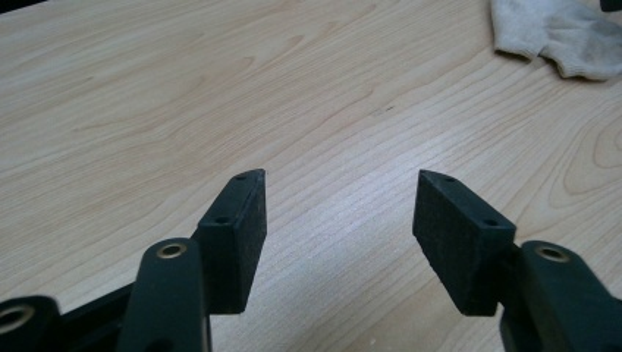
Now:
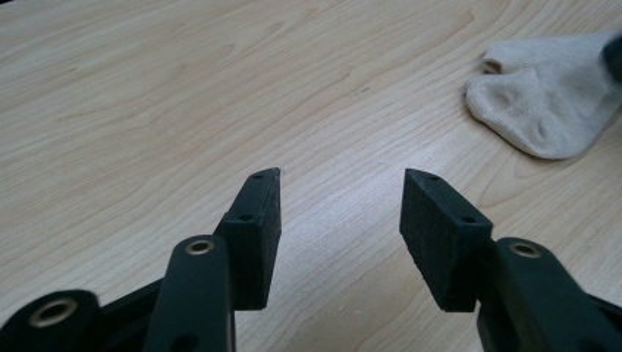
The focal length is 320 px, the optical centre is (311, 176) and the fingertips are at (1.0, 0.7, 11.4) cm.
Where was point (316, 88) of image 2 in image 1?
[339, 105]
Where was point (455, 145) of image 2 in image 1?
[485, 171]
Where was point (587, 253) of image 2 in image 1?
out of view
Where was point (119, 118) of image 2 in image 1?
[137, 130]
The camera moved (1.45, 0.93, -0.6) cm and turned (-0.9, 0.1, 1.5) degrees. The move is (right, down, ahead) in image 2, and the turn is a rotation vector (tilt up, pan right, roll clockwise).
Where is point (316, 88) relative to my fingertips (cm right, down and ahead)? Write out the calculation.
Match in image 1: (339, 105)
Lens distortion: small
With the camera's turn undone = (339, 105) rotated by (0.9, -0.1, -1.5) degrees = (337, 99)
Parallax in x = 337 - 316 = 21 px
Pixels from centre = 337 - 311 = 26 px
Depth = (focal length × move right - pixels from centre × move ahead) / parallax = (320 × 1.45 - 26 × (-0.6)) / 21 = (464 - (-15.6)) / 21 = 479.6 / 21 = 22.8 cm
Right of the camera = (x - centre x) × depth / focal length = (316 - 311) × 22.8 / 320 = 0.4 cm
Down from the camera = (y - centre y) × depth / focal length = (88 - 176) × 22.8 / 320 = -6.3 cm
Offset = (right, down, depth) - fingertips = (0.4, -6.3, 22.8) - (1.0, 0.7, 11.4) = (-0.6, -7.0, 11.4) cm
If I closed now, would that point be between the fingertips? no
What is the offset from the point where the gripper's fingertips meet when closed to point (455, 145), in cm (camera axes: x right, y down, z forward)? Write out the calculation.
Match in image 1: (485, 171)
Lens distortion: small
With the camera's turn undone = (485, 171) rotated by (0.9, -0.1, -1.5) degrees = (484, 161)
Parallax in x = 484 - 455 = 29 px
Pixels from centre = 484 - 311 = 173 px
Depth = (focal length × move right - pixels from centre × move ahead) / parallax = (320 × 1.45 - 173 × (-0.6)) / 29 = (464 - (-103.8)) / 29 = 567.8 / 29 = 19.6 cm
Right of the camera = (x - centre x) × depth / focal length = (455 - 311) × 19.6 / 320 = 8.8 cm
Down from the camera = (y - centre y) × depth / focal length = (145 - 176) × 19.6 / 320 = -1.9 cm
Offset = (right, down, depth) - fingertips = (8.8, -1.9, 19.6) - (1.0, 0.7, 11.4) = (7.8, -2.6, 8.2) cm
If I closed now, would that point be between the fingertips? no
